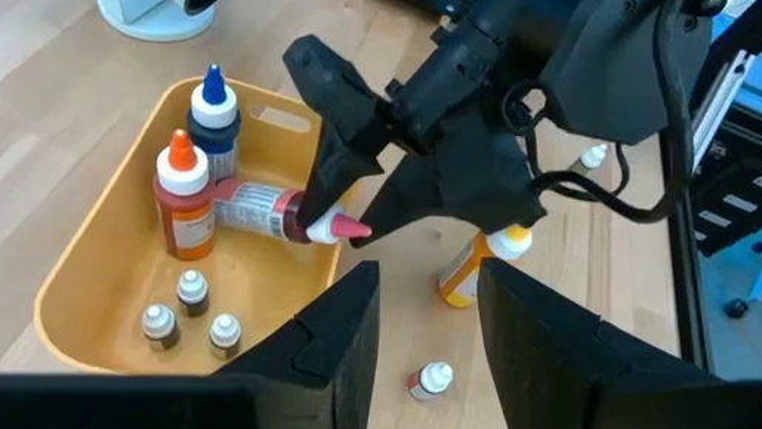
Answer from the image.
Which lateral direction increases the gripper's distance from the orange-capped bottle @ (182,190)? -> right
Answer right or left: which side of the gripper is the yellow bottle @ (505,244) on in the image? -> right
The orange tray @ (114,275) doesn't move. Which way, right or left, does the yellow bottle @ (505,244) need to travel in the image to reach it? -> left
Give the horizontal direction the blue-capped bottle @ (212,114) has to move in to be centred in the image. -> right
